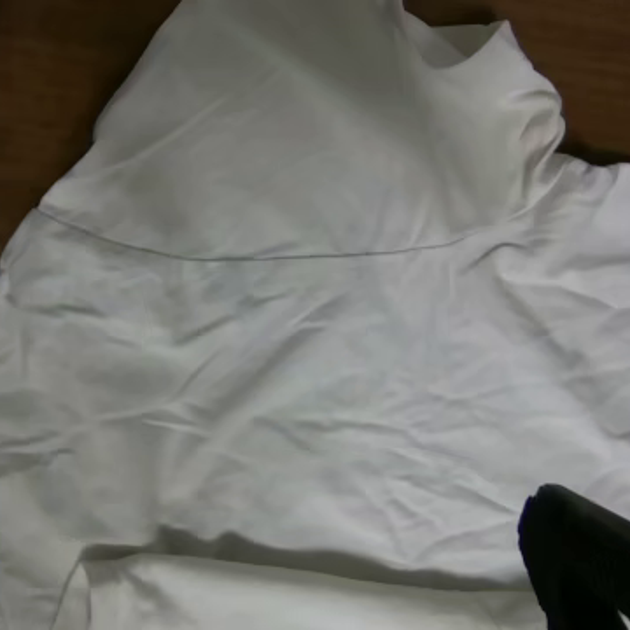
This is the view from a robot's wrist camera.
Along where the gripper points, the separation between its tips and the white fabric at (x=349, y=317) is 6.0in.
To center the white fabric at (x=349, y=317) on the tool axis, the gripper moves 1.6in right and 1.5in down.
